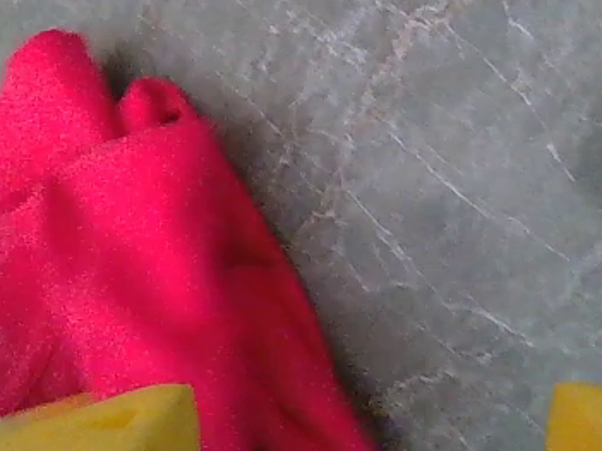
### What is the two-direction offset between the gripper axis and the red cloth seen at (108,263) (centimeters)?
6.9 to the left, 2.9 down

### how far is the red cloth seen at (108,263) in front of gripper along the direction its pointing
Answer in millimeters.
79

